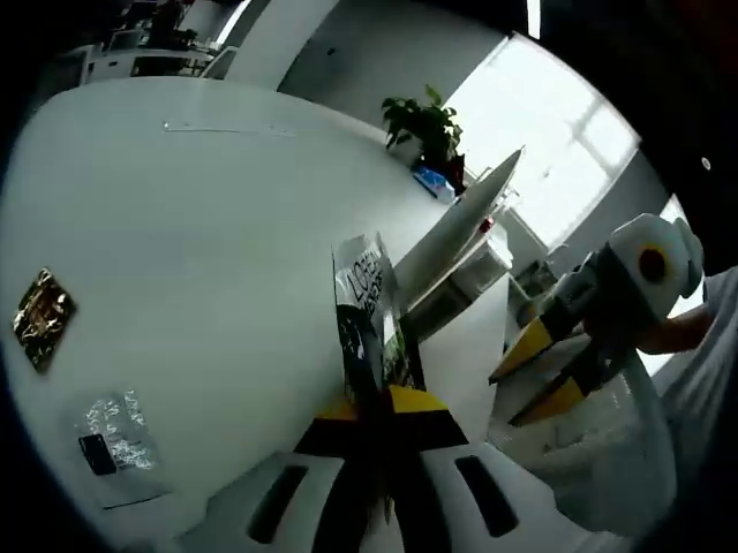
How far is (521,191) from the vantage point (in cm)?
194.7

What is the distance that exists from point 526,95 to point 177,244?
278.1 centimetres

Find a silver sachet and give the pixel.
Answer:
(110,434)

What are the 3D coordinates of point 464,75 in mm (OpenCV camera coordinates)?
(915, -2041, 1722)

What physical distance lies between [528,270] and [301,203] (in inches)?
97.32

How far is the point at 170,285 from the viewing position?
12.7 cm

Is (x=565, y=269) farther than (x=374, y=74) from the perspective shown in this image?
No

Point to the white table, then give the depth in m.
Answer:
(196,230), 0.168 m

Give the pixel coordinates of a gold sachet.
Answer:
(39,318)

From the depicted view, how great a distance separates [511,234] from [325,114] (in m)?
2.040

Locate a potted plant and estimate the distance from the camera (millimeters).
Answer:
[426,121], 792 millimeters

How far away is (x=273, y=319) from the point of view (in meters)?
0.166

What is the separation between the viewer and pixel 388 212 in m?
0.429

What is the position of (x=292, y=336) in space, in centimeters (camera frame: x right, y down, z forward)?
(-5.9, 4.4, 16.5)

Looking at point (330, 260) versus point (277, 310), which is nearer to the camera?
point (277, 310)

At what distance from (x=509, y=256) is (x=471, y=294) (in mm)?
47

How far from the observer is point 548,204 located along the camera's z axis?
1.852 metres

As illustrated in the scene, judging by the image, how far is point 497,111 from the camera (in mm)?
1750

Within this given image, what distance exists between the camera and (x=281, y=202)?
26.7 centimetres

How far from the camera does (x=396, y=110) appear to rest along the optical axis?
2.698ft

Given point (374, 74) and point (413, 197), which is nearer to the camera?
point (413, 197)
